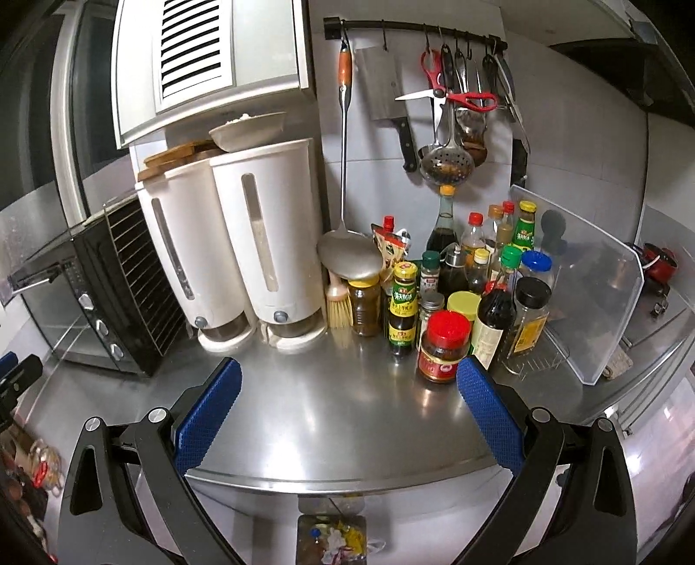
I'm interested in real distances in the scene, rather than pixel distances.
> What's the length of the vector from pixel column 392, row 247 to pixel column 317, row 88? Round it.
14 inches
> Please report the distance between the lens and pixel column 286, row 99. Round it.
17 inches
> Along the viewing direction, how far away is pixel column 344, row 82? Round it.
14 inches
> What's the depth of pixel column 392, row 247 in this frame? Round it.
19 inches
